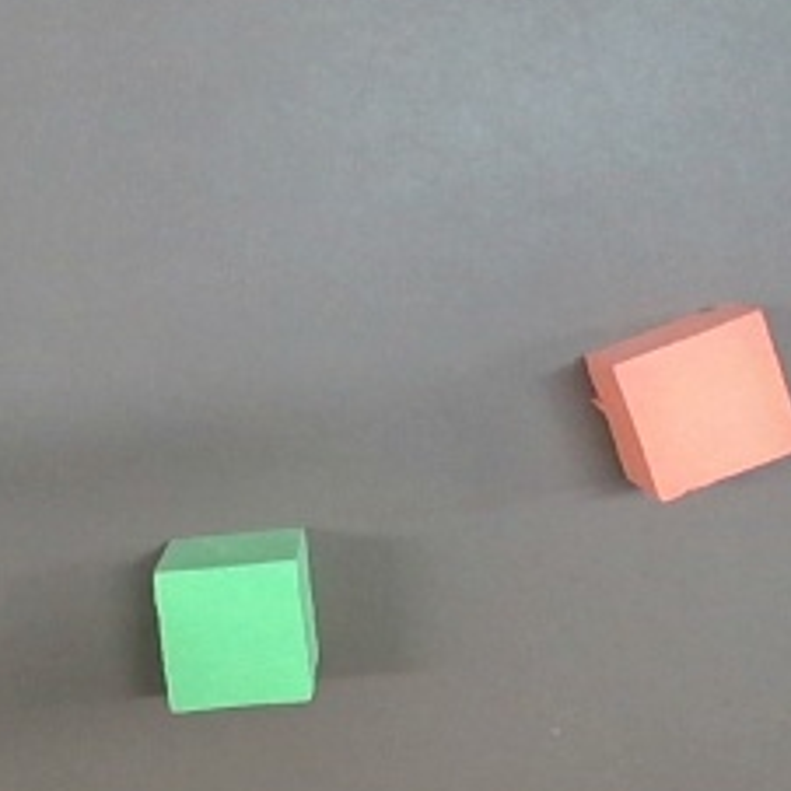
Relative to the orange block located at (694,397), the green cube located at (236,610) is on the left in the image.
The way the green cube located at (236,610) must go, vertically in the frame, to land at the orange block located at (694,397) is up.
